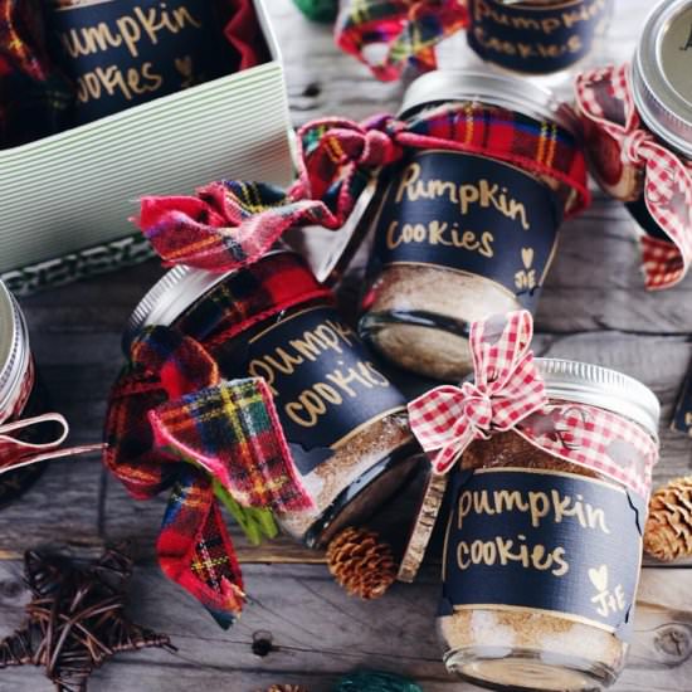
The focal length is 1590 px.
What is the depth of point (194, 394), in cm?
65.0
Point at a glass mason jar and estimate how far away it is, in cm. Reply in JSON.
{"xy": [462, 232], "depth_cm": 67.3}
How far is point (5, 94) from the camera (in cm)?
74.2
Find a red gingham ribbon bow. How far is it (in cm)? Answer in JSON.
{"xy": [527, 412], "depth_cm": 63.5}
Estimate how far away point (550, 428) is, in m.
0.637
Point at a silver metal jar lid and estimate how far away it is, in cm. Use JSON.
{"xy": [488, 94], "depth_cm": 68.8}
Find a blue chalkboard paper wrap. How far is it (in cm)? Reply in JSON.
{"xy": [545, 546], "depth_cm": 62.1}
